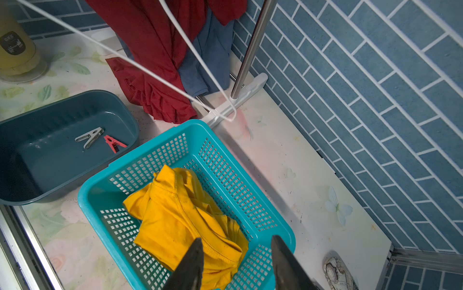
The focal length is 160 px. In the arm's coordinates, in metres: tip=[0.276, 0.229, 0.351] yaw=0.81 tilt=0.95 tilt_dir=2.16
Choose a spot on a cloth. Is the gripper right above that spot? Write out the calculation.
Cloth: at (180, 214)
Where the gripper would land: (192, 237)
Offset right in the image ≈ -0.032 m
Offset up in the image ≈ 0.035 m
Image right, in the arm's axes = (cos(yaw), sin(yaw)) = (cos(0.81), sin(0.81)) = (0.689, 0.724)
Image up, in the arm's axes = (-sin(yaw), cos(yaw)) = (-0.724, 0.689)
Move = offset right × image right + offset up × image up = -0.032 × (0.689, 0.724) + 0.035 × (-0.724, 0.689) = (-0.047, 0.001) m
New position = tip + move = (0.276, 0.229) + (-0.047, 0.001) = (0.229, 0.230) m
Distance to move = √((-0.047)² + 0.001²) = 0.047 m
Lined up (within 0.02 m)? 0.047 ≥ 0.02, so no
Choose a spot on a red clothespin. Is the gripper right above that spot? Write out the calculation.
Red clothespin: at (111, 141)
Where the gripper would land: (192, 237)
Offset right in the image ≈ -0.216 m
Offset up in the image ≈ 0.191 m
Image right, in the arm's axes = (cos(yaw), sin(yaw)) = (cos(0.81), sin(0.81)) = (0.689, 0.724)
Image up, in the arm's axes = (-sin(yaw), cos(yaw)) = (-0.724, 0.689)
Move = offset right × image right + offset up × image up = -0.216 × (0.689, 0.724) + 0.191 × (-0.724, 0.689) = (-0.287, -0.025) m
New position = tip + move = (0.276, 0.229) + (-0.287, -0.025) = (-0.011, 0.204) m
Distance to move = √((-0.287)² + (-0.025)²) = 0.288 m
Lined up (within 0.02 m)? 0.288 ≥ 0.02, so no
